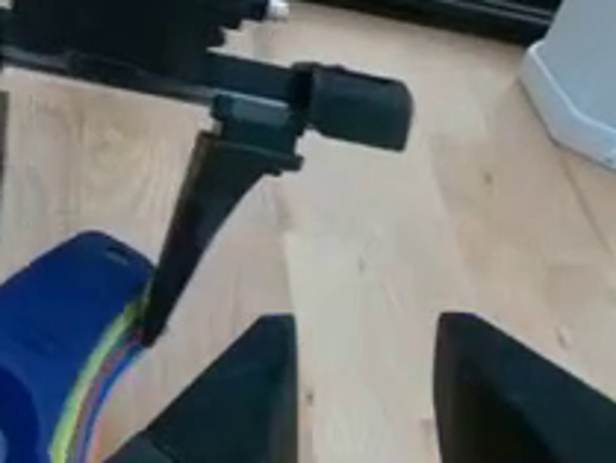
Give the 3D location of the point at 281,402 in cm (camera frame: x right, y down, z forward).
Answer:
(-0.2, 1.5, 8.3)

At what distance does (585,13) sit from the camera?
53.0cm

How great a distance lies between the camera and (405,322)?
0.418 m

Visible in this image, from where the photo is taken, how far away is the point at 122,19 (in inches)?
9.23

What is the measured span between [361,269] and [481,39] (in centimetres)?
24.6

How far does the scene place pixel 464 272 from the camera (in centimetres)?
45.4

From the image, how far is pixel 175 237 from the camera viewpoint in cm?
28.8

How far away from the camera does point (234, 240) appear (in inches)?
16.58

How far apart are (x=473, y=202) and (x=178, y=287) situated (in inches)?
9.36

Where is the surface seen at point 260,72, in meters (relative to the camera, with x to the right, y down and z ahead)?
(-0.014, -0.046, 0.275)

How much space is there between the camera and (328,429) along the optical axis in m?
0.366

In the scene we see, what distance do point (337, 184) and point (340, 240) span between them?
0.038 m

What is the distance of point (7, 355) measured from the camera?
25.7 centimetres

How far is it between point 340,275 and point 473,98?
0.187m

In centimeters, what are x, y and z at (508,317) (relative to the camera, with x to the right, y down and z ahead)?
(9.1, 3.9, 44.2)

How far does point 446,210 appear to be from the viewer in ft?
1.579

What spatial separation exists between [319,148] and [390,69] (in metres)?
0.100

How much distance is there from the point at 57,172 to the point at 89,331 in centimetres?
14.9
